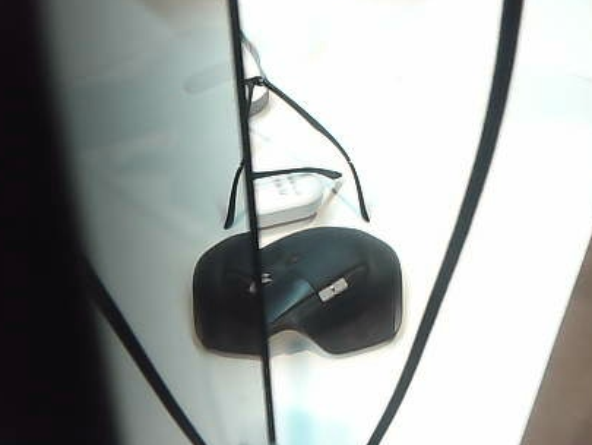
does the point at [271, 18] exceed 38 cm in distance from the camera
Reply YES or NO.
YES
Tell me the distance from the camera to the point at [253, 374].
37.2 cm
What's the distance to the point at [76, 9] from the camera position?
64.5 cm
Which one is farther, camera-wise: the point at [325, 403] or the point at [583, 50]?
The point at [583, 50]
